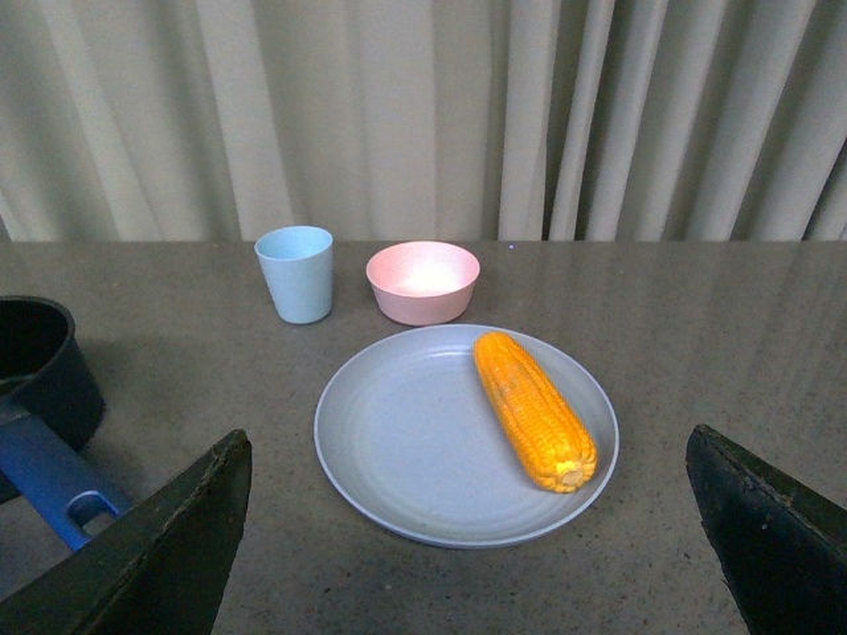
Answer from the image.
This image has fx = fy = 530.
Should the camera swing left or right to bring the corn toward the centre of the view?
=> right
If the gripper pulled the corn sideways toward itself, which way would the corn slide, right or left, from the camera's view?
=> left
